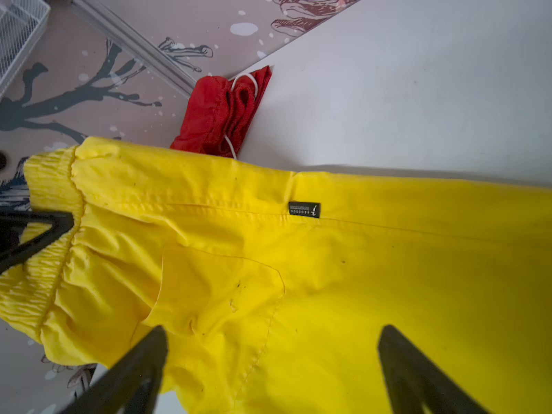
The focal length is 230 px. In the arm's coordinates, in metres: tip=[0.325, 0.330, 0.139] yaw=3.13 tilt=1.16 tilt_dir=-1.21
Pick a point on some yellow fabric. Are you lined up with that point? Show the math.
Yellow fabric: at (338, 268)
Going straight down, the gripper lands at: (372, 345)
Error right in the picture ~ -0.015 m
Error up in the picture ~ 0.055 m
Picture right, in the arm's axes = (cos(yaw), sin(yaw)) = (cos(3.13), sin(3.13)) = (-1.000, 0.012)
Picture up, in the arm's axes = (-sin(yaw), cos(yaw)) = (-0.012, -1.000)
Move = error right * picture right + error up * picture up = -0.015 * (-1.000, 0.012) + 0.055 * (-0.012, -1.000) = (0.014, -0.055) m
New position = tip + move = (0.325, 0.330) + (0.014, -0.055) = (0.339, 0.275) m
Length of the move = sqrt(0.014**2 + (-0.055)**2) = 0.057 m
Lined up (within 0.02 m)? 0.057 >= 0.02, so no
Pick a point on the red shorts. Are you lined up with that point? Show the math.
Red shorts: at (220, 111)
Going straight down, the gripper lands at: (372, 345)
Error right in the picture ~ -0.183 m
Error up in the picture ~ 0.357 m
Picture right, in the arm's axes = (cos(yaw), sin(yaw)) = (cos(3.13), sin(3.13)) = (-1.000, 0.012)
Picture up, in the arm's axes = (-sin(yaw), cos(yaw)) = (-0.012, -1.000)
Move = error right * picture right + error up * picture up = -0.183 * (-1.000, 0.012) + 0.357 * (-0.012, -1.000) = (0.179, -0.359) m
New position = tip + move = (0.325, 0.330) + (0.179, -0.359) = (0.504, -0.029) m
Length of the move = sqrt(0.179**2 + (-0.359)**2) = 0.401 m
Lined up (within 0.02 m)? 0.401 >= 0.02, so no
